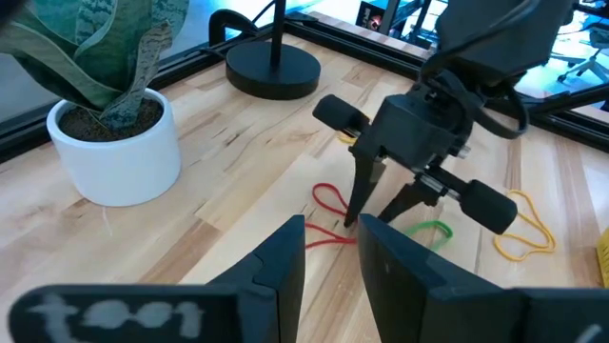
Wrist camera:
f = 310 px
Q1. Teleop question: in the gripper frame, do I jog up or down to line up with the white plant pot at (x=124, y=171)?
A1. Down.

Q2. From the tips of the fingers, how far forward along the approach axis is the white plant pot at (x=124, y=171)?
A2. 5.9 in.

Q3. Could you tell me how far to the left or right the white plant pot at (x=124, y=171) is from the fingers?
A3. Left: 6.5 in.

